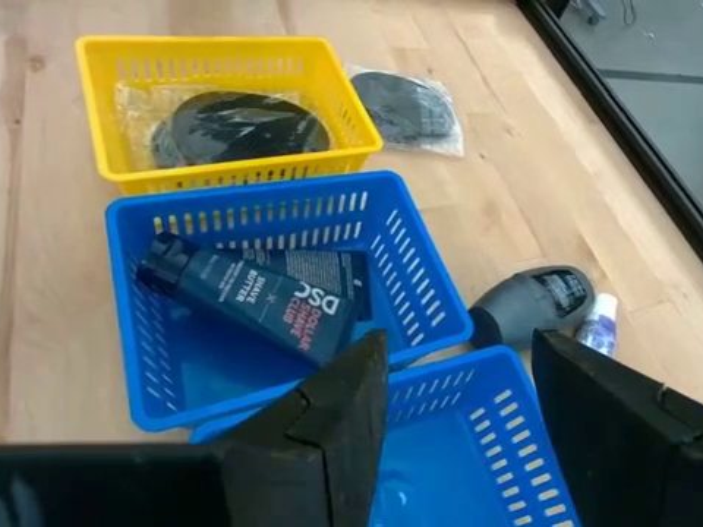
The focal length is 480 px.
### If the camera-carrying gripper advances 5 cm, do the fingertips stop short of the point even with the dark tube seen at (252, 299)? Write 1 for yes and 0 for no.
1

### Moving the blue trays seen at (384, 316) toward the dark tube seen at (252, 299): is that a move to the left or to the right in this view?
left

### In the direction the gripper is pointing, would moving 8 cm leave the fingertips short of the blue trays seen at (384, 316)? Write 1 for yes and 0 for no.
1

